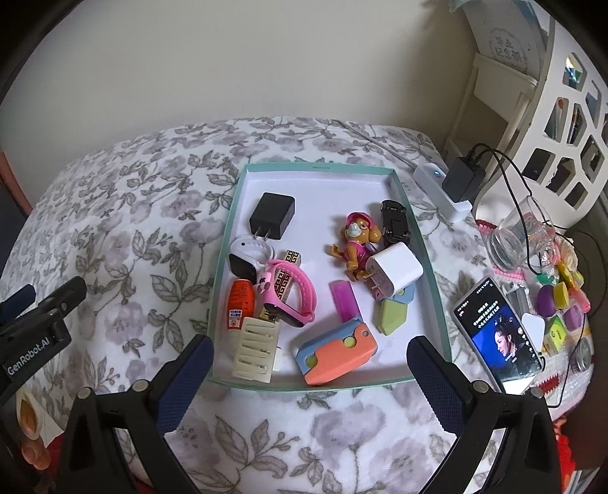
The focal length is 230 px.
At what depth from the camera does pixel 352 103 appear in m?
0.450

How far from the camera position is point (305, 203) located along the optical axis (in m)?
0.316

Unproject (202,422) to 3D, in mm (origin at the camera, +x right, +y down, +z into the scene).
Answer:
(-103, 151, 174)

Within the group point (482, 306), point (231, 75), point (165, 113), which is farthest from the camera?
point (165, 113)

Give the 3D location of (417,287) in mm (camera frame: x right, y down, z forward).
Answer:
(129, 23, 255)

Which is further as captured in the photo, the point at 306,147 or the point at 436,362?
the point at 306,147

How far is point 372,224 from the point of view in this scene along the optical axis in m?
0.256

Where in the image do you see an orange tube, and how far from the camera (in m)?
(240,302), 0.219 m

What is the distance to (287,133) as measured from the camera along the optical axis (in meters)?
0.425

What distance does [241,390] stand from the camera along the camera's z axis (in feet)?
0.642

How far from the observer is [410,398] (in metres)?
0.193

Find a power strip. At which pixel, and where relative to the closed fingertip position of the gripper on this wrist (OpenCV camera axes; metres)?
(440,192), offset (0.210, -0.157, 0.187)

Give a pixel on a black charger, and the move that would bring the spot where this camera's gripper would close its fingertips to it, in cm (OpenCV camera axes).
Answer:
(273, 215), offset (-4.1, -9.6, 13.2)

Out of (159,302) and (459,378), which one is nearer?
(459,378)

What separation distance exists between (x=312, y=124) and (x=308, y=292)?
41.1 cm

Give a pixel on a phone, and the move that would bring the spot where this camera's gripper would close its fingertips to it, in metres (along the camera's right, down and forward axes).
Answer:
[497,334], offset (0.230, 0.045, 0.078)

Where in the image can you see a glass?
[520, 235]

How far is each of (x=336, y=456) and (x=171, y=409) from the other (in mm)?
178

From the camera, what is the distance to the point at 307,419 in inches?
7.27

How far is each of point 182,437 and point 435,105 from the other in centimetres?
77.6

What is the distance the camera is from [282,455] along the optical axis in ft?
0.539

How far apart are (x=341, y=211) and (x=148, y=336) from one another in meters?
0.292

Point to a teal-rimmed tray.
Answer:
[426, 264]
